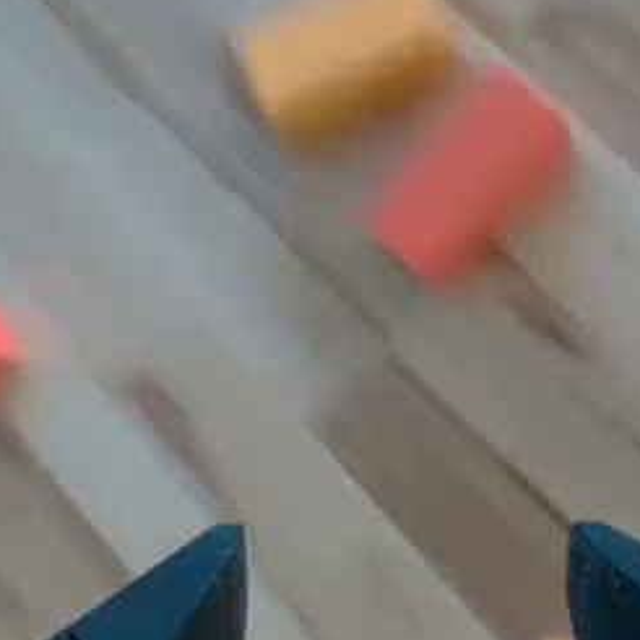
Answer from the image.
[INFO] the orange block near (490, 160) z-depth: 24.0 centimeters
[INFO] required jaw opening for the orange block near (490, 160): 3.7 centimeters
[INFO] the orange block near (490, 160) span: 5.9 centimeters
